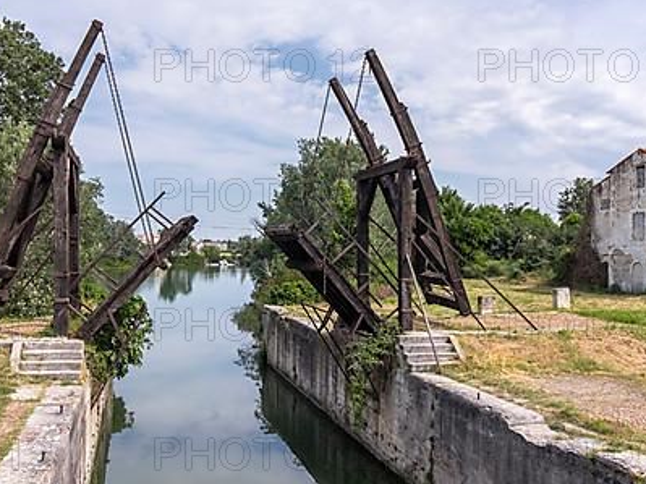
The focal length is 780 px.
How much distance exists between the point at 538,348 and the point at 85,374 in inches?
338

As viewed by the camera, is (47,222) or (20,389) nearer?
(20,389)

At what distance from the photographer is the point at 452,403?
1153 cm

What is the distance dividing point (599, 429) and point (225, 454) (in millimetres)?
9560

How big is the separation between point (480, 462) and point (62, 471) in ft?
17.6

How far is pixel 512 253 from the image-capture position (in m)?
52.6

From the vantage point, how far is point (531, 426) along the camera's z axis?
31.7 feet

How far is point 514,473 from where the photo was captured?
9.55 metres

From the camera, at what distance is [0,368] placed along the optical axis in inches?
523

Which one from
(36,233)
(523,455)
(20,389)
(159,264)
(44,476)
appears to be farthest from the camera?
(36,233)

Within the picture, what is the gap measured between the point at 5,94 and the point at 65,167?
14353 mm

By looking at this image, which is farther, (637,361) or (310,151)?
(310,151)

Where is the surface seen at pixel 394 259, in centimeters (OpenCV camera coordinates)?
(319, 80, 3511)

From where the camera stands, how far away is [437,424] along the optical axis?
474 inches

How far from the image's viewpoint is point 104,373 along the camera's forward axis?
15.6 meters

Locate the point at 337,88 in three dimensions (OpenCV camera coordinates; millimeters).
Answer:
(319, -3376, 17199)

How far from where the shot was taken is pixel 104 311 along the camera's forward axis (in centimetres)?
1478

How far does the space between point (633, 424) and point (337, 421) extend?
9154 mm

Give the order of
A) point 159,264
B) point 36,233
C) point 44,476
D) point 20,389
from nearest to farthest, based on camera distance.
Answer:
point 44,476
point 20,389
point 159,264
point 36,233

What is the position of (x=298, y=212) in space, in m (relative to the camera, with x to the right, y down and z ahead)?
(-1.62, -1.94, 52.07)

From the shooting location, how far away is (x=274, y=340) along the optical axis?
26.4 meters

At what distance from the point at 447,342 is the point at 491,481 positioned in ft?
15.3

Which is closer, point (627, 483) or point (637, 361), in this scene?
point (627, 483)
